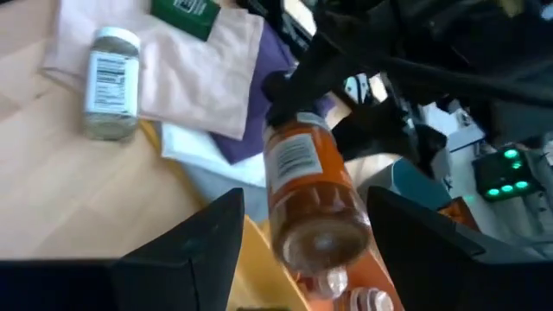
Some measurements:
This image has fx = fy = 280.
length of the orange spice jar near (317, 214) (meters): 0.080
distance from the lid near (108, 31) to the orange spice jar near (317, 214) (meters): 0.285
